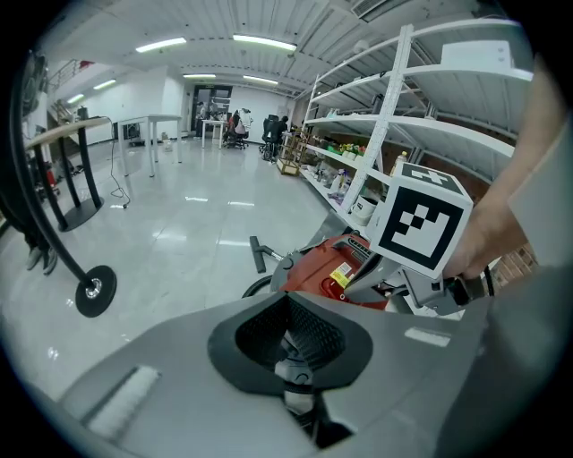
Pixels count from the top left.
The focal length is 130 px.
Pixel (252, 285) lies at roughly 591mm from the camera.
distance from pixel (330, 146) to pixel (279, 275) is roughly 1869mm
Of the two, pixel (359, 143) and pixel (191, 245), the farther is pixel (359, 143).
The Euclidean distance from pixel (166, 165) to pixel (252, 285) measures 2386mm.
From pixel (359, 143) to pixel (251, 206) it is 1778mm.
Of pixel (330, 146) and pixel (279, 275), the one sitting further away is pixel (330, 146).
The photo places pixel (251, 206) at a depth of 1188mm.
